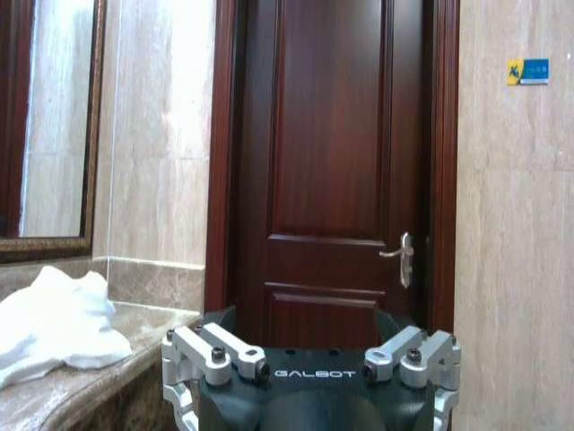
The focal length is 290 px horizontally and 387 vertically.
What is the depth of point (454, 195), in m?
0.915
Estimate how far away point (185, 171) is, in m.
1.050
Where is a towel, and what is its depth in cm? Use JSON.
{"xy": [54, 318], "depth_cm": 59.3}
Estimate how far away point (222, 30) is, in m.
1.029
